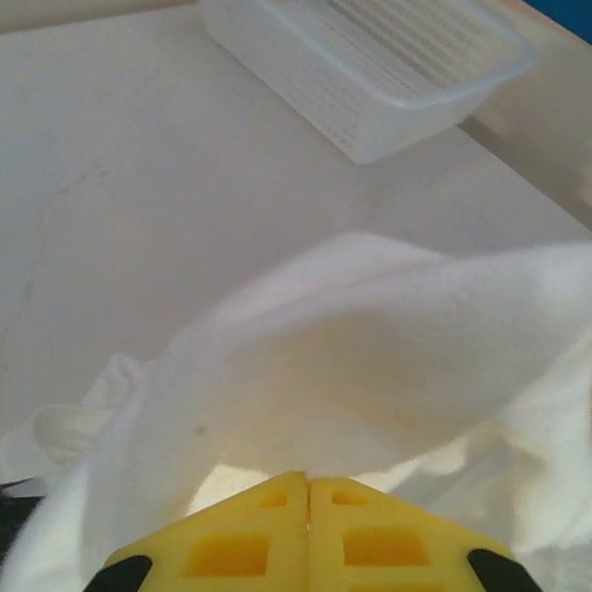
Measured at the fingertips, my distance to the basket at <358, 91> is 41.1 cm.
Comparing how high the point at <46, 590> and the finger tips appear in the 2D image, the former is lower.
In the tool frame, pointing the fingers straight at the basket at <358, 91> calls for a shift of 4.3 cm to the right and 5.3 cm up.
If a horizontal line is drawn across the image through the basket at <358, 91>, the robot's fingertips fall below it.
